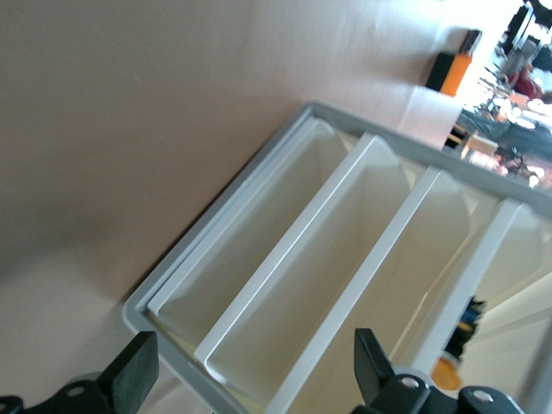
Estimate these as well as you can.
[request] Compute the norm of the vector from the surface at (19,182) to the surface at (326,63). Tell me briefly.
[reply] Around 29.2 centimetres, point to point.
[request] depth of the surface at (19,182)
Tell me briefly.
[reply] 17.5 centimetres or so.
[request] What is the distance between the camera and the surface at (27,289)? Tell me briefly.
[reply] The depth is 21.0 centimetres.
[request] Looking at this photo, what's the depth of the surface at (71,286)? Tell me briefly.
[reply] Estimated at 23.6 centimetres.
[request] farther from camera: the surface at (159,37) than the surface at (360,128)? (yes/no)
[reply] no
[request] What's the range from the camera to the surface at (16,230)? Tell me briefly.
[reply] Close to 18.7 centimetres.
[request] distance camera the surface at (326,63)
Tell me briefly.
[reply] Roughly 35.0 centimetres.
